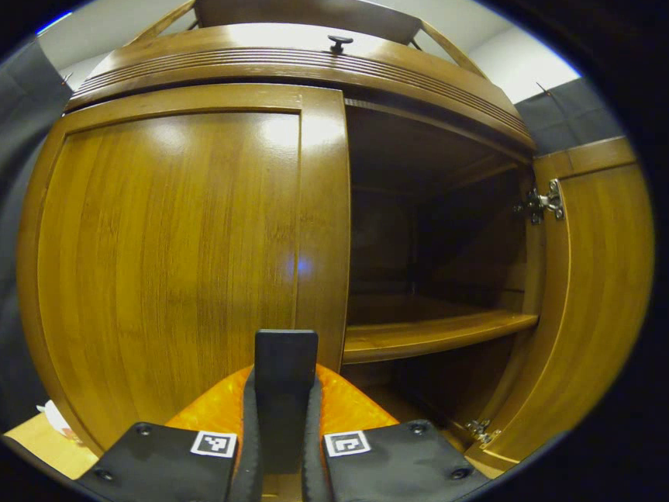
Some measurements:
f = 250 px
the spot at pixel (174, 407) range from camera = 0.11 m
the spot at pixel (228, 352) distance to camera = 0.13 m
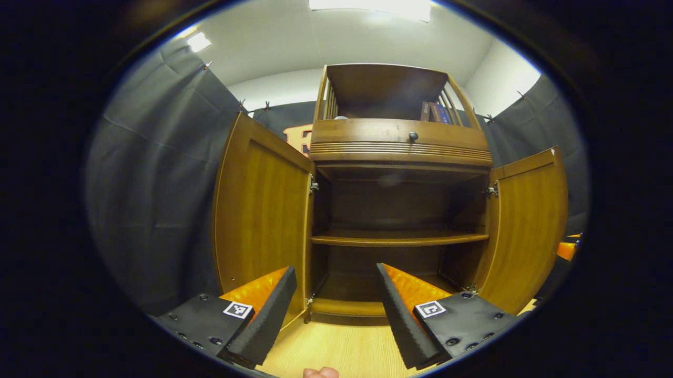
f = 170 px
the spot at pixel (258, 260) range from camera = 0.24 m
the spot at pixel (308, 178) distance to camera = 0.42 m
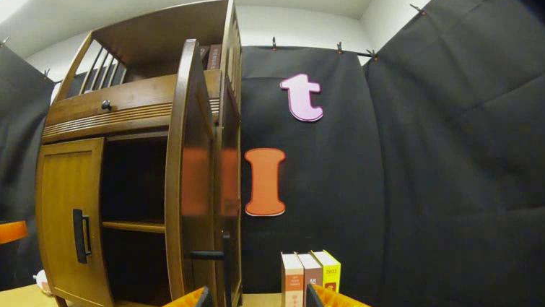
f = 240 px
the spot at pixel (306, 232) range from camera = 1.01 m
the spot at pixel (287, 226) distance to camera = 1.02 m
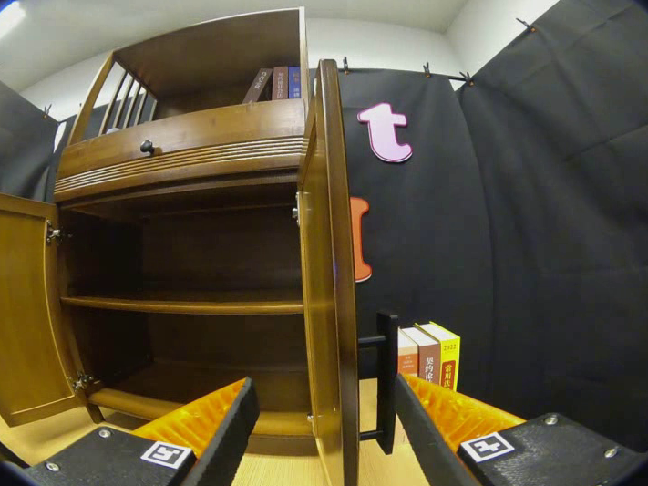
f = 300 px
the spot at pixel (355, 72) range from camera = 1.18 m
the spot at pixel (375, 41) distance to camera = 1.69 m
